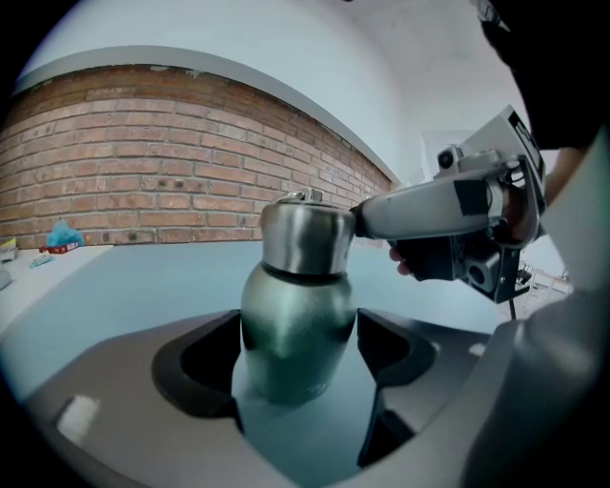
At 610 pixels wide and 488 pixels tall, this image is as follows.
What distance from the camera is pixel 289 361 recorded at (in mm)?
72

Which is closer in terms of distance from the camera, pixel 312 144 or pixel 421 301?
pixel 421 301

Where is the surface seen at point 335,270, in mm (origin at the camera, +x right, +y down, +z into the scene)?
(18, 15, 79)

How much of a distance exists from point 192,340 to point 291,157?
2.435 ft

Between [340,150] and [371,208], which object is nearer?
[371,208]

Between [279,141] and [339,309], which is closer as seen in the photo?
[339,309]

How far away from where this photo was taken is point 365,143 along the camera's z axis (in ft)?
2.53

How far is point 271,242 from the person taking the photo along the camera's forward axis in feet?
0.26

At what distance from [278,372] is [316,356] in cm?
3.0

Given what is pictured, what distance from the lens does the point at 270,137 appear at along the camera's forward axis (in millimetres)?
542

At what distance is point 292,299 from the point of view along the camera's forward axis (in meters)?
0.07

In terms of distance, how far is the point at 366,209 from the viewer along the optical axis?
0.07 metres

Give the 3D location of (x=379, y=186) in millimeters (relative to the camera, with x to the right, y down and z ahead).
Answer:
(764, -573, 1280)

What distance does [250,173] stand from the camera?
1.749 ft

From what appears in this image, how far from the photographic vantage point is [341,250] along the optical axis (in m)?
0.08

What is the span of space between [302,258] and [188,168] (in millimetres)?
571

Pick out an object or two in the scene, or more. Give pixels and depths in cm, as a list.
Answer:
- green metal bottle (294, 334): 7.0 cm
- lid (308, 233): 6.9 cm

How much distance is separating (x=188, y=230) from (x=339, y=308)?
564mm
